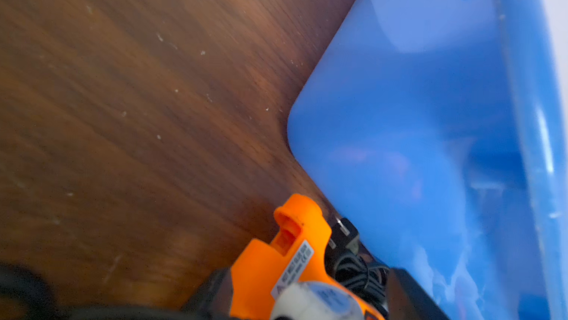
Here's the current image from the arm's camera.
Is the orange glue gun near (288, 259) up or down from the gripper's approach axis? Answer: down
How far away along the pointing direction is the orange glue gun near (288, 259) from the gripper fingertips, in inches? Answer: 0.8 inches
